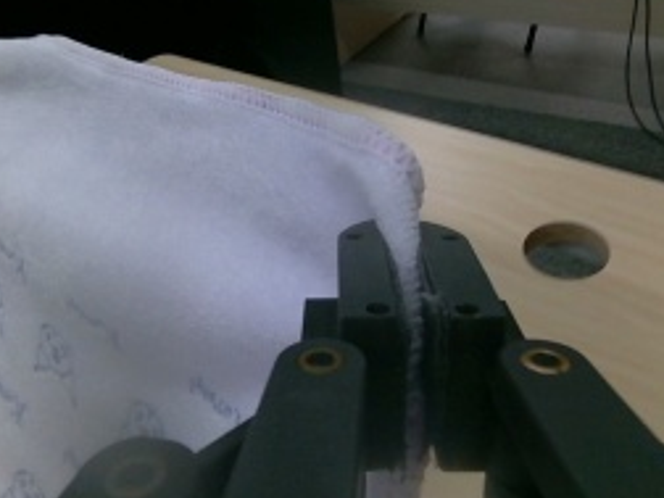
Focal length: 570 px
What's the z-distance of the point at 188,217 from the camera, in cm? Close to 16.2 cm.
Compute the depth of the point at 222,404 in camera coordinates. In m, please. About 0.134 m.
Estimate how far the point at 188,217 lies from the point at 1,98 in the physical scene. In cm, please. It's about 9.1 cm.
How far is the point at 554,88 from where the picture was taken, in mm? About 1661 mm from the camera.
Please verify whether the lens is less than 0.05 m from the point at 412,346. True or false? False
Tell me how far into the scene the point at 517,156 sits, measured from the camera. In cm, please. Close to 41.7 cm.
